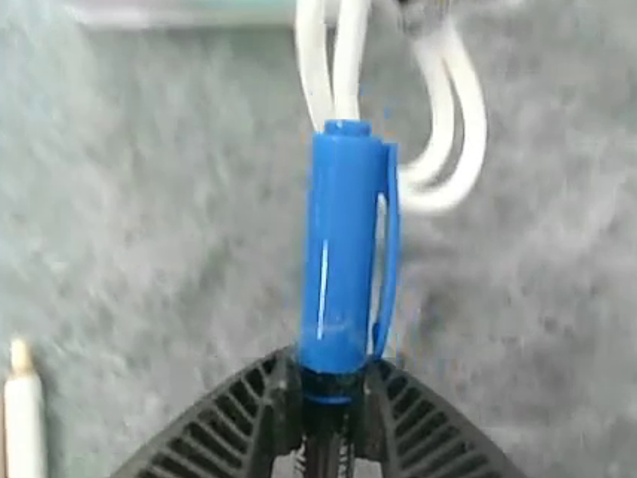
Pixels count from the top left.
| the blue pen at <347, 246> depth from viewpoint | 0.120 m |
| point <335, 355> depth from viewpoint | 0.122 m |
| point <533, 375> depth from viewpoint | 0.202 m |
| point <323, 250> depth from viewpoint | 0.121 m |
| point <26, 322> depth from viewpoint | 0.253 m |
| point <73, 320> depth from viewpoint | 0.248 m |
